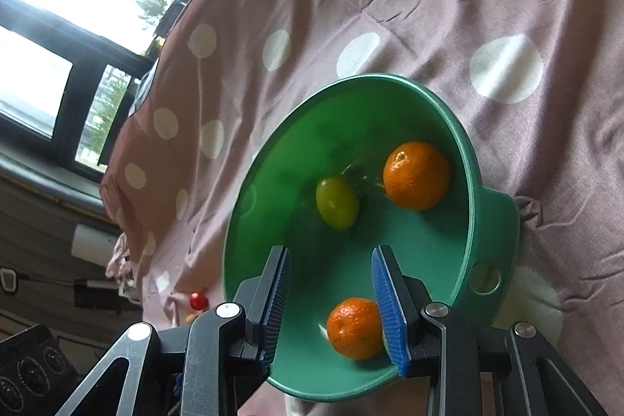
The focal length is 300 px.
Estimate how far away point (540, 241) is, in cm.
13.9
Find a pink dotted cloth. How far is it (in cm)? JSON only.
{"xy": [569, 35], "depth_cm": 14.9}
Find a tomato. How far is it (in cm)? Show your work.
Pixel: (335, 196)
Endpoints: (326, 178), (348, 228)
Size in the image = sqrt((348 - 326)^2 + (228 - 178)^2) = 55 px
Actual size: about 4.5 cm
Depth = focal length * actual size / size in the image = 300 * 4.5 / 55 = 24.5 cm
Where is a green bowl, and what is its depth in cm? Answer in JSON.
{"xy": [458, 247], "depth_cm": 17.6}
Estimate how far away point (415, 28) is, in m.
0.28
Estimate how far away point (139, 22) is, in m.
0.98
